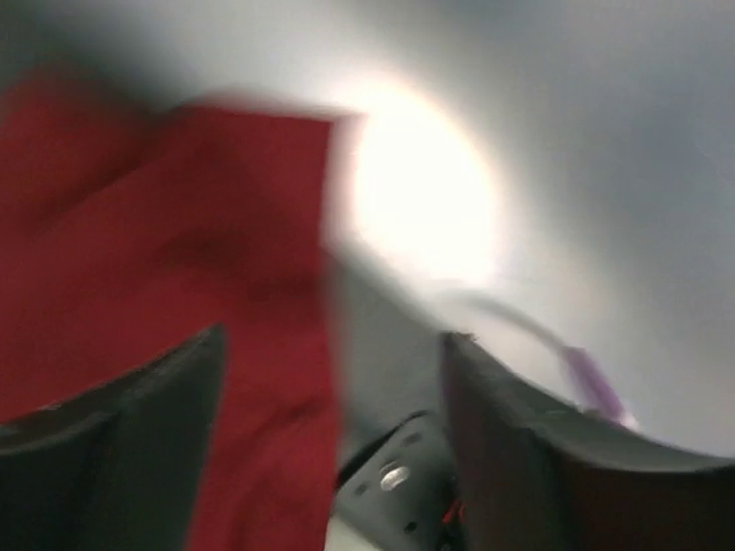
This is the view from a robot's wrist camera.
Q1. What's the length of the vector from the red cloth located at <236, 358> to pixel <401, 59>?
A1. 165 mm

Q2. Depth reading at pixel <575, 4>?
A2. 248 mm

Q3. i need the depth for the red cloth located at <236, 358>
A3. 259 mm

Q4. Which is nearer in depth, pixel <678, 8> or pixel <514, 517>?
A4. pixel <514, 517>

